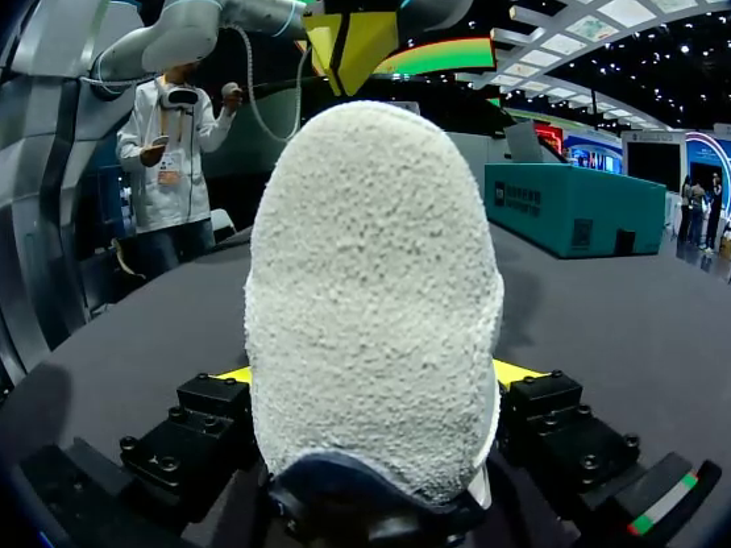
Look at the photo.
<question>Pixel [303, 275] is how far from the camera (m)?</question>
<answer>Its depth is about 0.059 m.</answer>
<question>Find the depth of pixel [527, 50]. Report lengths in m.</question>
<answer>Somewhere near 4.262 m.</answer>
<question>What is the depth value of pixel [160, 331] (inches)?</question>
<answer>8.2 in or so.</answer>
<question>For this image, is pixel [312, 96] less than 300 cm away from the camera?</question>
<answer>yes</answer>
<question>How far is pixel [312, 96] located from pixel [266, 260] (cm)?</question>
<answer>That's roughly 275.5 cm.</answer>
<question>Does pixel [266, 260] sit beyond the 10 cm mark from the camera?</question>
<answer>no</answer>
